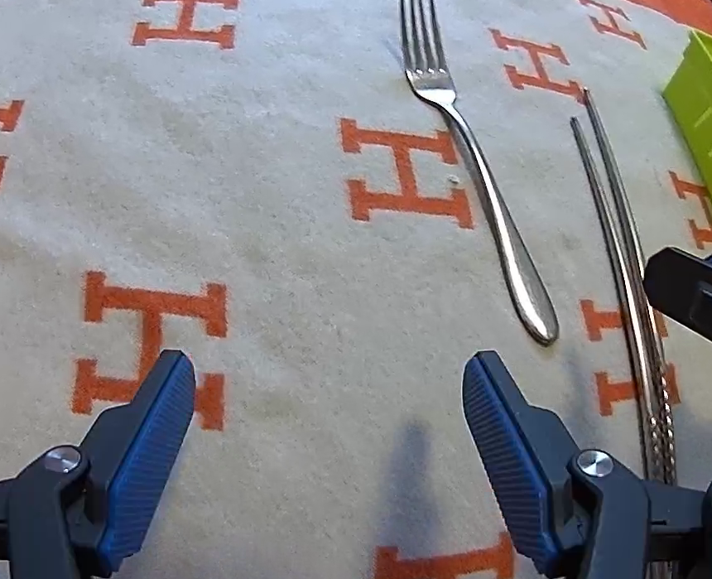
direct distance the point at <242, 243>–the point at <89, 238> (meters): 0.05
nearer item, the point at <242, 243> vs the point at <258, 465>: point at <258, 465>
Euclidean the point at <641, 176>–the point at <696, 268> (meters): 0.12
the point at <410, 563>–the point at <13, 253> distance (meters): 0.16
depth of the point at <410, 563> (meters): 0.14
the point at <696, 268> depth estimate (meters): 0.12
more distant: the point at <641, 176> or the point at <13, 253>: point at <641, 176>
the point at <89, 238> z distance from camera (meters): 0.15
